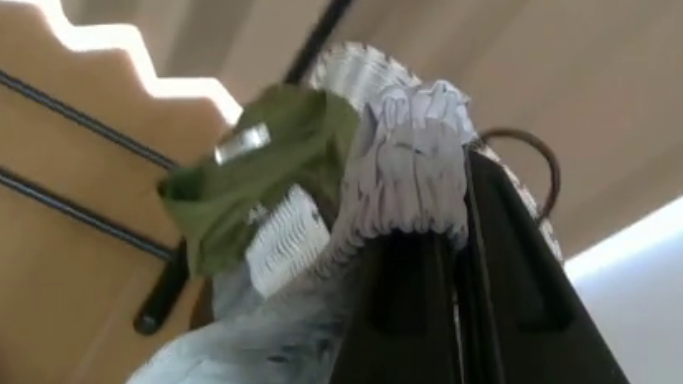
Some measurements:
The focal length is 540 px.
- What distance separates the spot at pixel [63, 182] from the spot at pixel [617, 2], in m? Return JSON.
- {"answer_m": 0.878}
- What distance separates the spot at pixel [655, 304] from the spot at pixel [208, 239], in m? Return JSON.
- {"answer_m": 0.830}
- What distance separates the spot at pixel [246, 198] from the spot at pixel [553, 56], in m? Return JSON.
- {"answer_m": 0.621}
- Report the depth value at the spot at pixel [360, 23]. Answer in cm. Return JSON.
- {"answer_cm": 89.4}
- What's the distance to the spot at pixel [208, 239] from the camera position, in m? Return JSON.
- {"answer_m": 0.544}
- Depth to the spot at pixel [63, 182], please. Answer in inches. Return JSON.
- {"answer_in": 33.4}
